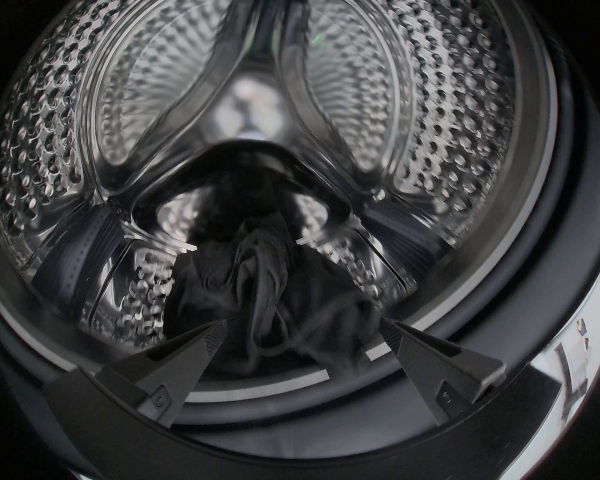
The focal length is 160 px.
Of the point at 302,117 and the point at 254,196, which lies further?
the point at 254,196

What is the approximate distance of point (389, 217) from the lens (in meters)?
0.22

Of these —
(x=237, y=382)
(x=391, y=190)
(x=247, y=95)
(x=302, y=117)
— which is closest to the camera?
(x=237, y=382)

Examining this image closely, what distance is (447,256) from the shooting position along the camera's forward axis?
12.1cm

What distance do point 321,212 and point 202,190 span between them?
200 mm

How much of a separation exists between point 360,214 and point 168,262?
339mm

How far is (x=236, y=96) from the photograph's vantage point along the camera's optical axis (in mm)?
128

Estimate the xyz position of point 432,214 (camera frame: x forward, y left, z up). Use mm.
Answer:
(201, -198, 38)

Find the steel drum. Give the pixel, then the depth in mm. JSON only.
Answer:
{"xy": [401, 124], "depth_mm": 216}

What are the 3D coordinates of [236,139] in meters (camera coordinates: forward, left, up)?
(0.162, 0.073, 0.116)

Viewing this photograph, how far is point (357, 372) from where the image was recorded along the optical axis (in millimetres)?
94

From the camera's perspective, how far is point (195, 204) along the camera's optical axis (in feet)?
0.70

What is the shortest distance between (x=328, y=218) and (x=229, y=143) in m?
0.21

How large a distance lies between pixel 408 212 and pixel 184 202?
1.122 feet

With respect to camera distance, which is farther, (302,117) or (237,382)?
(302,117)

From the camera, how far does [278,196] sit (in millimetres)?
245

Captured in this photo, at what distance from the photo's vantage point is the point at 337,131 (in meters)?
0.20

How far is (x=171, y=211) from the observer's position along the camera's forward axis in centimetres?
20.9
